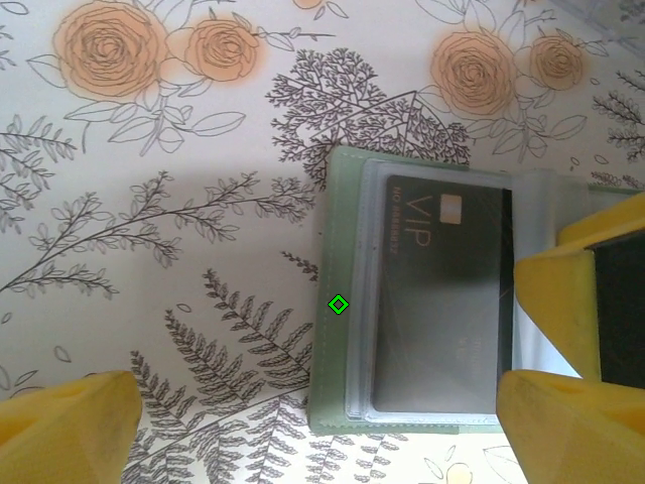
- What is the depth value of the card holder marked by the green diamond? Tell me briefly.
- Roughly 14.3 cm.
